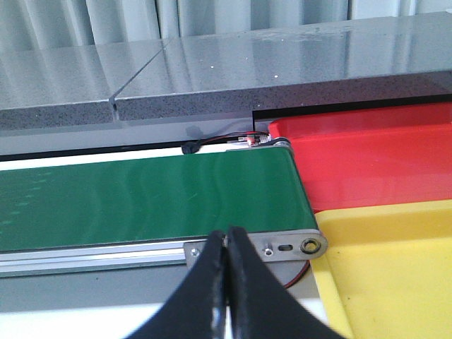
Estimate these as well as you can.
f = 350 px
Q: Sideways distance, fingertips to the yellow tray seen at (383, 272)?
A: 14.1 cm right, roughly.
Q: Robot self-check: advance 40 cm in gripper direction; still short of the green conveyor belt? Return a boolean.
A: False
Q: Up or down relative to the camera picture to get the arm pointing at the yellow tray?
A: Head down to aim at the yellow tray.
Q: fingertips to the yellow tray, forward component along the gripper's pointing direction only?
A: It's 16.6 cm.
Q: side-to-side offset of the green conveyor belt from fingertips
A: Something like 3.4 cm left.
